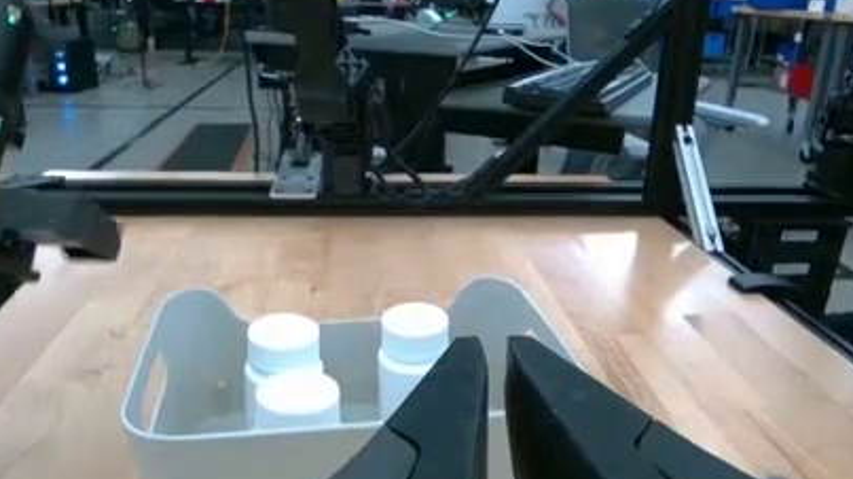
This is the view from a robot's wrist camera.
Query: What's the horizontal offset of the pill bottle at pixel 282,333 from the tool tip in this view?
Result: Probably 82 mm left.
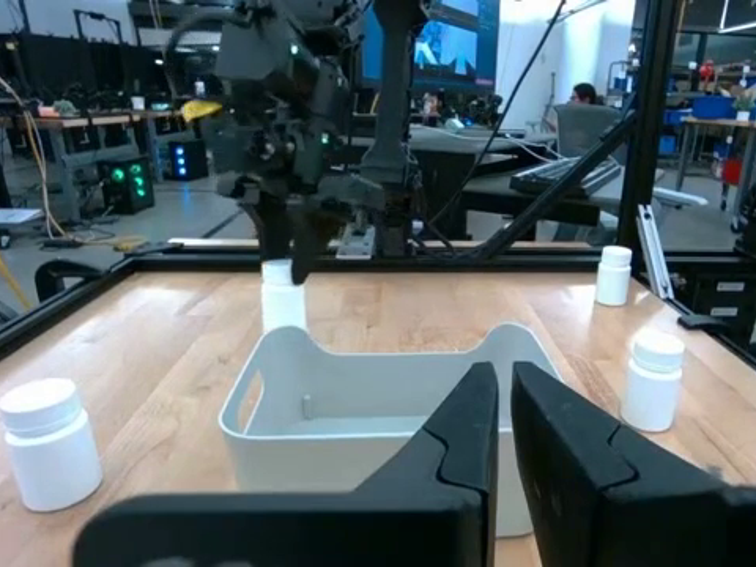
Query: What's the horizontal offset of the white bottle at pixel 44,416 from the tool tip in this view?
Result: Probably 247 mm left.
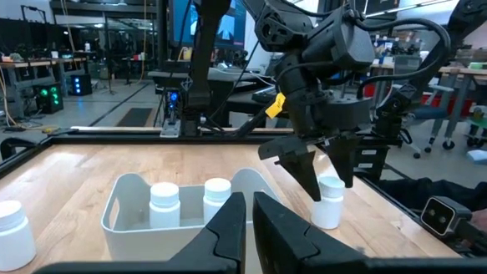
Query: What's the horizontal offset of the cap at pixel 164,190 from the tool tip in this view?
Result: Probably 82 mm left.
